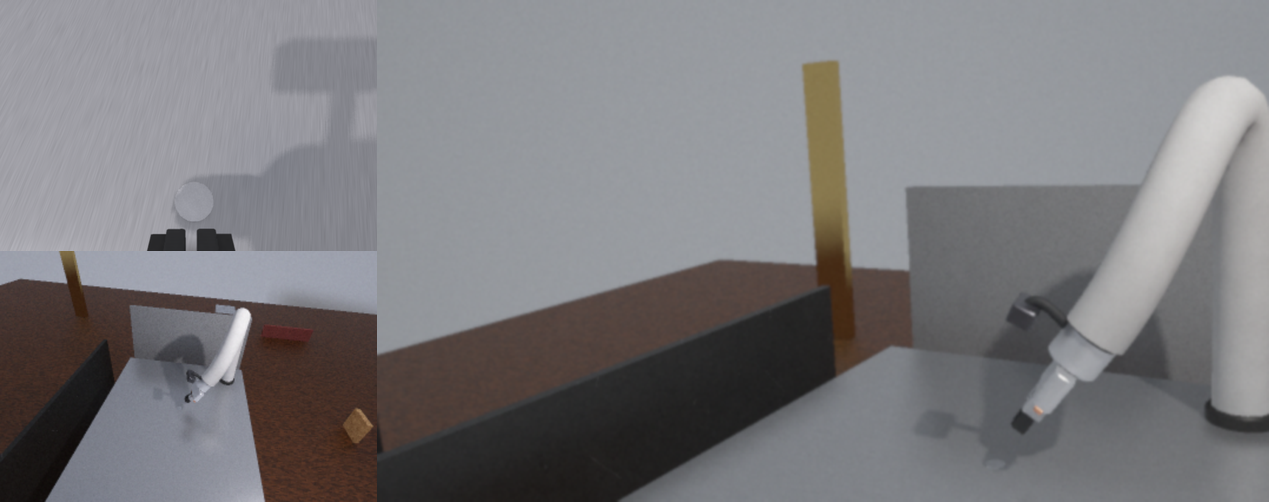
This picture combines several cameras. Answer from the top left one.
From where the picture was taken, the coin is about 18.4cm away.
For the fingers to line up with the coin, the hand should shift 0.2cm right.
